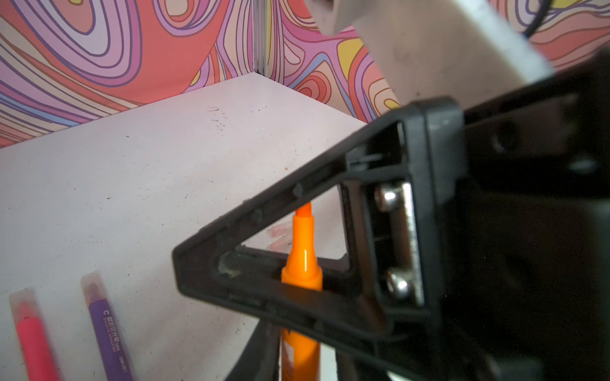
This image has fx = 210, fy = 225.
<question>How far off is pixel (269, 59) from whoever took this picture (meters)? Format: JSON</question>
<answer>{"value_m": 0.790}</answer>
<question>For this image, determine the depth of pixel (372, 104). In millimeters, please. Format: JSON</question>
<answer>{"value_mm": 655}</answer>
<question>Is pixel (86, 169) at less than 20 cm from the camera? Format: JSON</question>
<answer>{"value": false}</answer>
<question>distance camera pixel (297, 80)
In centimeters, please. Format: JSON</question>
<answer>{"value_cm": 76.7}</answer>
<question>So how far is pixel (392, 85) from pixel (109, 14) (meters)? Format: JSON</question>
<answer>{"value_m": 0.619}</answer>
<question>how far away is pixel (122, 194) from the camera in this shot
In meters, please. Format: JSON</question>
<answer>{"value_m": 0.336}</answer>
